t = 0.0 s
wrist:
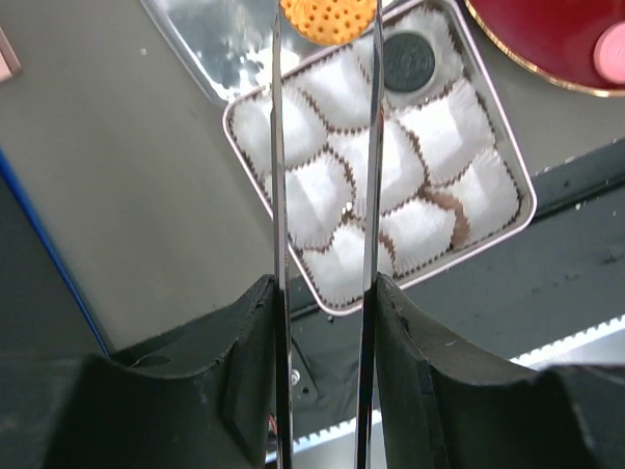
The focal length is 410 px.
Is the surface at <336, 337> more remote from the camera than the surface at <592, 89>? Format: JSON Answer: {"result": true}
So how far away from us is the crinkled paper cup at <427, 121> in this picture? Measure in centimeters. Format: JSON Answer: {"result_cm": 30.8}
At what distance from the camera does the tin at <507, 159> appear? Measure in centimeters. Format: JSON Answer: {"result_cm": 31.1}
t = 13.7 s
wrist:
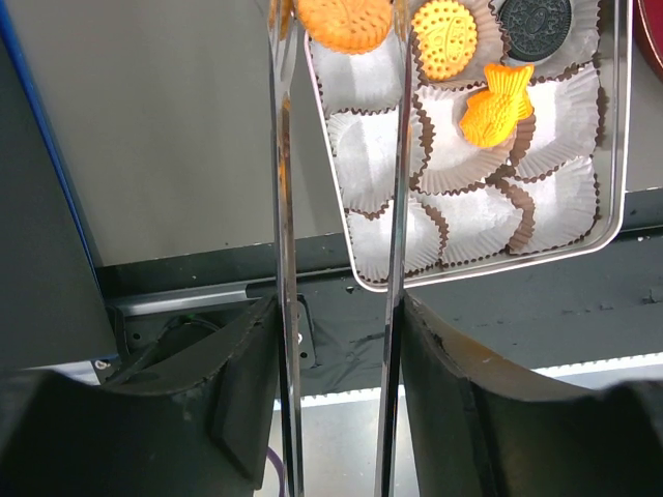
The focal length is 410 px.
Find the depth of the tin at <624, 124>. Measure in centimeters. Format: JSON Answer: {"result_cm": 24.5}
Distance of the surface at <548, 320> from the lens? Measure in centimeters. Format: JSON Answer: {"result_cm": 35.2}
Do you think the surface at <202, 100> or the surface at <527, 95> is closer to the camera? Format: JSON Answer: {"result": "surface at <527, 95>"}
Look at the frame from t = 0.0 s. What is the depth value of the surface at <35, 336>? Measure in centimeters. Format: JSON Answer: {"result_cm": 37.2}
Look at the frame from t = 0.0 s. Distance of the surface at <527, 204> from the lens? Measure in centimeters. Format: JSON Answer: {"result_cm": 30.3}
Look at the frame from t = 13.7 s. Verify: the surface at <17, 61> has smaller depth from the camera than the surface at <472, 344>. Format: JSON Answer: {"result": false}
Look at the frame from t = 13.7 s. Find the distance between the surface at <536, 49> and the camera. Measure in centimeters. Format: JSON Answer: {"result_cm": 26.1}
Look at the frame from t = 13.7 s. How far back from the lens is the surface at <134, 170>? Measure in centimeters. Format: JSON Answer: {"result_cm": 30.7}
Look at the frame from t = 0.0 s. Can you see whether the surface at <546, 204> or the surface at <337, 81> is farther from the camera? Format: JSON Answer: {"result": "surface at <546, 204>"}
